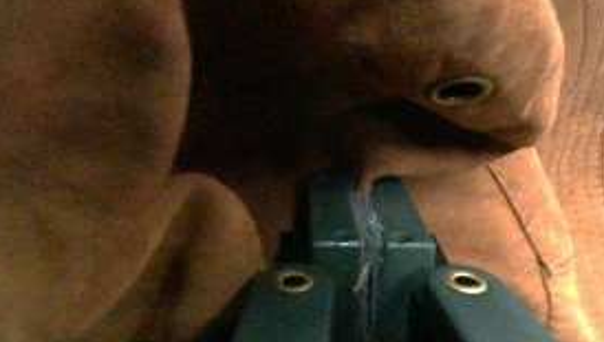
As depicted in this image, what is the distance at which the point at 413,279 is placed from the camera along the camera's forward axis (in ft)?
0.26

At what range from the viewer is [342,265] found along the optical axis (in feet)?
0.26

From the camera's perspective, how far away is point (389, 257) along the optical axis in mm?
79

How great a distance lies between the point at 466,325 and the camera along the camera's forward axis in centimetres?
6.1
